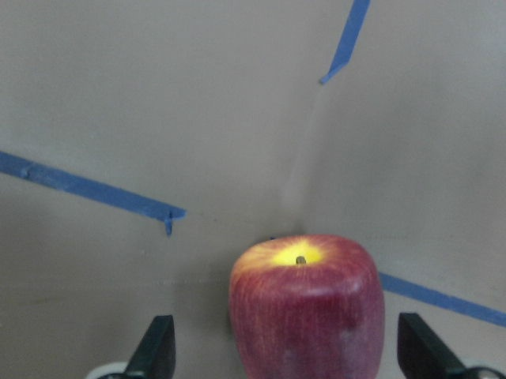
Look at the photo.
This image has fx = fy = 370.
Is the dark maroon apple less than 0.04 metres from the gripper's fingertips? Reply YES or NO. YES
